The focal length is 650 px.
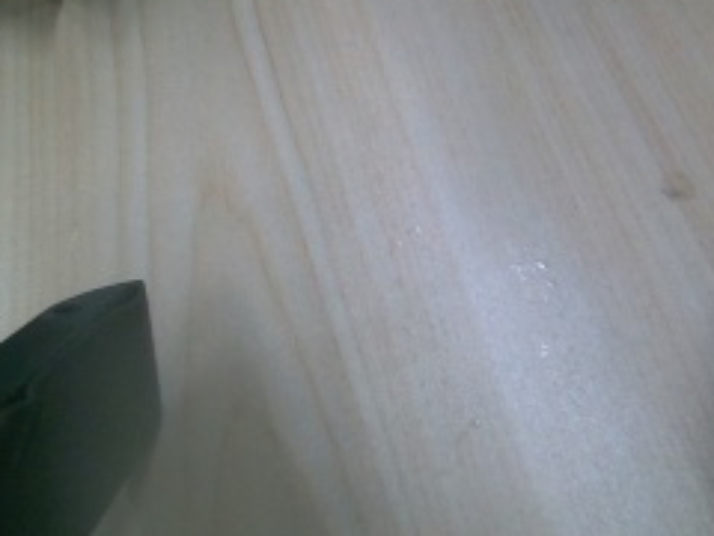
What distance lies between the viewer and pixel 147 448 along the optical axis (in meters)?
0.093

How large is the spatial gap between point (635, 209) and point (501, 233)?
0.024 meters

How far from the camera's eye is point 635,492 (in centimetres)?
8.8

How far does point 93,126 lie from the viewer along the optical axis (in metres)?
0.126

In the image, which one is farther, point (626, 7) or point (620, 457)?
point (626, 7)

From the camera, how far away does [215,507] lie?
0.092 meters

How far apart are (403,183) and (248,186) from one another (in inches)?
1.09

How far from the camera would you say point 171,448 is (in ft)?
0.318

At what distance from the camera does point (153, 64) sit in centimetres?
13.3

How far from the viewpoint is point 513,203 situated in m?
0.111

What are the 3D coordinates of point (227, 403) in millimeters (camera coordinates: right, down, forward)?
(-19, 20, 99)

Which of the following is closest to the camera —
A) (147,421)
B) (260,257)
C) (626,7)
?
(147,421)

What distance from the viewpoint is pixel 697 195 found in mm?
109

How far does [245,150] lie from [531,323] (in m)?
0.060

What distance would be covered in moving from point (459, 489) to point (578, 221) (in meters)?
0.049

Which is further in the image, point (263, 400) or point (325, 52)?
point (325, 52)

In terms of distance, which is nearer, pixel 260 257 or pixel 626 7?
pixel 260 257

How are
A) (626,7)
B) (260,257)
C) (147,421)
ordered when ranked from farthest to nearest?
(626,7) > (260,257) > (147,421)

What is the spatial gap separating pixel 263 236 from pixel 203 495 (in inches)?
1.67

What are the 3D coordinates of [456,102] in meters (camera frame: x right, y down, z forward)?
(0.019, -0.032, 0.123)

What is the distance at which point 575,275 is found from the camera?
0.341ft

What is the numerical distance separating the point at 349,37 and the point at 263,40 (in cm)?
1.8

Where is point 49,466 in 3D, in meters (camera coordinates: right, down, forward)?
(-0.029, 0.019, 0.064)
